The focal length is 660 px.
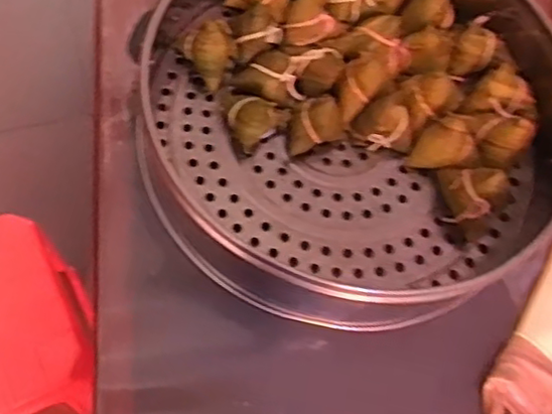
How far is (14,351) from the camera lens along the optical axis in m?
0.92

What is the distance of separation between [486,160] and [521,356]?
214mm

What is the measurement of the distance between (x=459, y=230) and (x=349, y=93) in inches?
7.72

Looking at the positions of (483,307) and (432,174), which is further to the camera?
(432,174)

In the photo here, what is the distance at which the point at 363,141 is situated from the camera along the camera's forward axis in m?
0.79

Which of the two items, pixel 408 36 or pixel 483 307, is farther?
pixel 408 36

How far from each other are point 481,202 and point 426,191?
69mm

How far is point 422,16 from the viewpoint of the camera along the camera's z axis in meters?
0.82

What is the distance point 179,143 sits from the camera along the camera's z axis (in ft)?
2.46

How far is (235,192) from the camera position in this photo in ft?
2.41

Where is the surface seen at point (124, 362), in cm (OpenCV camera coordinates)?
(-14.9, 15.2, 64.5)

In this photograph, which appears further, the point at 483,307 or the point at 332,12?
the point at 332,12

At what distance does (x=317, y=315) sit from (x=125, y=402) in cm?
20.7

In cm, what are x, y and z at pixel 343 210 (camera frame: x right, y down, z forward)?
(7.4, 0.3, 75.6)

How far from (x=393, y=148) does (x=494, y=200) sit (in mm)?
120

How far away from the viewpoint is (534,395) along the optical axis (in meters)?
0.69

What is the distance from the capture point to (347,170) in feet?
2.56

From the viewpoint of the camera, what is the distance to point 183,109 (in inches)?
30.14

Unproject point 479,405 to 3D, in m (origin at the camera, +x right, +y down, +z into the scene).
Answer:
(0.197, 0.194, 0.698)

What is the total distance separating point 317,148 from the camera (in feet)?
2.58

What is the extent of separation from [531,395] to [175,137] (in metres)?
0.45
